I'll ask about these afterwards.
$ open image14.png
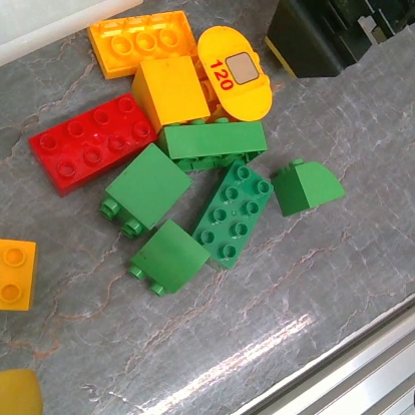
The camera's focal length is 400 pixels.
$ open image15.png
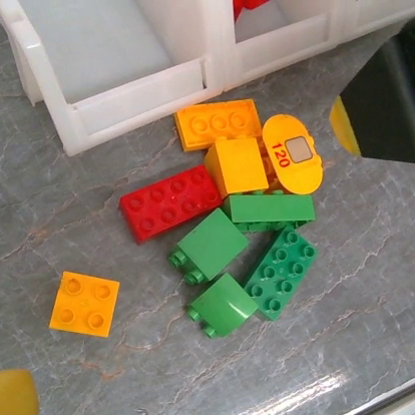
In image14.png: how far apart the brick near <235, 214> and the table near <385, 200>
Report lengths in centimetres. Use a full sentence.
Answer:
The segment joining the brick near <235, 214> and the table near <385, 200> has a length of 14.7 cm.
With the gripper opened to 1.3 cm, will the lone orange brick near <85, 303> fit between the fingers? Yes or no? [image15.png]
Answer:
no
